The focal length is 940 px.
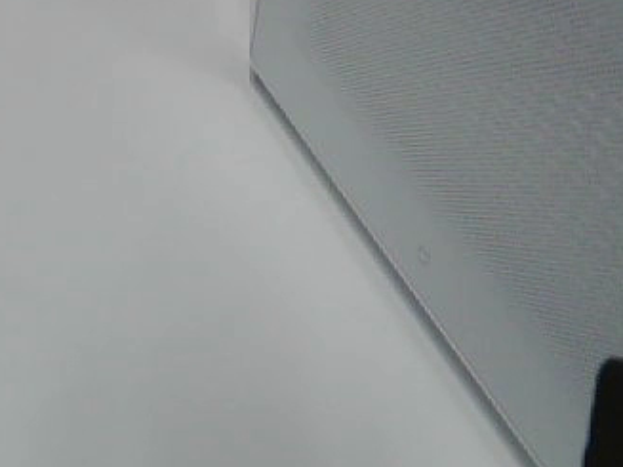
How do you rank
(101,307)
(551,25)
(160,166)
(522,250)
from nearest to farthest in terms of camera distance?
1. (551,25)
2. (522,250)
3. (101,307)
4. (160,166)

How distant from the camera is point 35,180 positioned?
470 millimetres

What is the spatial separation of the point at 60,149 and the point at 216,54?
4.60 inches

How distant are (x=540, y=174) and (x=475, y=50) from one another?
2.09 inches

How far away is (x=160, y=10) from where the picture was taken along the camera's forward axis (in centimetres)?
56.8

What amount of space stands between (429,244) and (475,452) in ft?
0.296

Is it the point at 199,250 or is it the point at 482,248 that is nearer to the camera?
the point at 482,248

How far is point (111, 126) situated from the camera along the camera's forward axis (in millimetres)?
500

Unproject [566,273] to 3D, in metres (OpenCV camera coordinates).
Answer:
(0.092, 0.014, 0.355)

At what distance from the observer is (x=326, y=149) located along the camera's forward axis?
488 millimetres

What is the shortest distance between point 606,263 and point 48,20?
14.31 inches

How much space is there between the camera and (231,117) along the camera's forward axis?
20.35 inches

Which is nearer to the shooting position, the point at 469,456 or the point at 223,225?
the point at 469,456

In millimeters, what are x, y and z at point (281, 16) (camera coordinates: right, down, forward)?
(-16, -114, 489)

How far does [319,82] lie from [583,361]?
193 mm

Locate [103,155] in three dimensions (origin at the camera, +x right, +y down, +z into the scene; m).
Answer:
(-0.109, -0.041, 0.486)

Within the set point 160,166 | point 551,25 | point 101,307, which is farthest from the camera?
point 160,166

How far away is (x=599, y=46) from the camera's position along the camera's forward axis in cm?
30.9

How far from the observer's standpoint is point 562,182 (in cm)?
34.3

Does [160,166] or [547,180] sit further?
[160,166]

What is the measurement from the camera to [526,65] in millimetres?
340

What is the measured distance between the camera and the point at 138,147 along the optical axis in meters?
0.494

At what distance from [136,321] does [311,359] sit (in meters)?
0.081
